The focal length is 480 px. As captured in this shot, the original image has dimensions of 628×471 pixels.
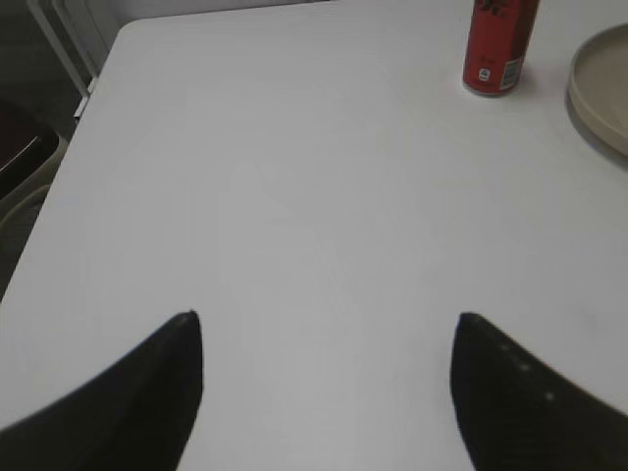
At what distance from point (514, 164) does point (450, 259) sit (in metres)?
0.12

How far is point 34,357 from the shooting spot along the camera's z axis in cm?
34.6

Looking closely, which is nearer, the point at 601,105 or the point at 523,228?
the point at 523,228

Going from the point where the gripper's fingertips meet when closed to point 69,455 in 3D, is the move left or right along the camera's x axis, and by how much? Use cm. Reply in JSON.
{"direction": "left", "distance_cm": 3.4}

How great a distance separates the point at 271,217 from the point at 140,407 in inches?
12.84

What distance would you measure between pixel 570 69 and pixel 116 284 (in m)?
0.44

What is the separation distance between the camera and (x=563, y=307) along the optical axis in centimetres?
33.6

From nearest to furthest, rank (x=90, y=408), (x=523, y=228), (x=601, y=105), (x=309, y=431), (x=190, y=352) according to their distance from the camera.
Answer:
(x=90, y=408), (x=190, y=352), (x=309, y=431), (x=523, y=228), (x=601, y=105)

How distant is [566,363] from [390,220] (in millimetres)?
159

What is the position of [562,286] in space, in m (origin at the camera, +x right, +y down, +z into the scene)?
(0.175, 0.046, 0.346)

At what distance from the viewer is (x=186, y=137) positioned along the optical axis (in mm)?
479

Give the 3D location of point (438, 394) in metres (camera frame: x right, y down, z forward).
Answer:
(0.077, 0.109, 0.306)

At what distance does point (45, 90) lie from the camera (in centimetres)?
179.9

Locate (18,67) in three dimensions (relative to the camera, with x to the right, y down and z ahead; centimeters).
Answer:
(-117.9, -61.1, 191.6)

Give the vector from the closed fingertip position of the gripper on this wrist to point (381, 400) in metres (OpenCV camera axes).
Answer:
(0.039, 0.081, 0.187)

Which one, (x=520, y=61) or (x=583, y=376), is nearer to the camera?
(x=583, y=376)

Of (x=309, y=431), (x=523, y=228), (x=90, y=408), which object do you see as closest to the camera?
(x=90, y=408)

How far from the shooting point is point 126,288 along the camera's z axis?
1.231ft

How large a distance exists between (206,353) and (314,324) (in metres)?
0.08

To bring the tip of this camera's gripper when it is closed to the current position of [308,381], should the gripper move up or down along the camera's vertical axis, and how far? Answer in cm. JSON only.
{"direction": "down", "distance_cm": 7.3}

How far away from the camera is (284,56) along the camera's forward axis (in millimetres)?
552

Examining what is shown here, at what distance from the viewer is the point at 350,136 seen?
461 mm

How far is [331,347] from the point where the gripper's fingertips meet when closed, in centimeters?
21.8

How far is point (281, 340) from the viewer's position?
33.7cm

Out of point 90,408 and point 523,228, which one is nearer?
point 90,408

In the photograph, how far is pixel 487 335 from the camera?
0.10 metres

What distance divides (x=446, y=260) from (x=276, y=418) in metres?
0.17
